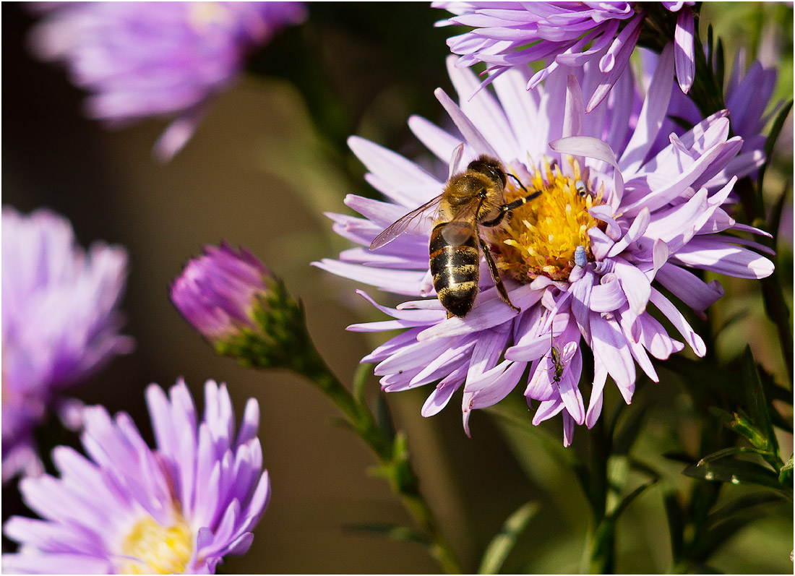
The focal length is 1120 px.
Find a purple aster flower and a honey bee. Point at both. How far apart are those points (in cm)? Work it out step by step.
Purple aster flower: at (555, 243), depth ≈ 8.6 cm
Honey bee: at (462, 231), depth ≈ 8.8 cm
Offset in the image plane ≈ 0.7 cm
Depth offset = 8.8 − 8.6 = 0.2 cm
Distance = √(offset in the image plane² + depth offset²) = √(0.7² + 0.2²) = 0.7 cm
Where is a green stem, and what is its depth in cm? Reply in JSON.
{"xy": [381, 451], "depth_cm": 9.2}
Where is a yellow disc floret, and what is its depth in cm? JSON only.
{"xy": [546, 225], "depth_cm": 8.8}
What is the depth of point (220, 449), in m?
0.088
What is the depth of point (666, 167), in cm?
8.0
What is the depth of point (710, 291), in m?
0.075
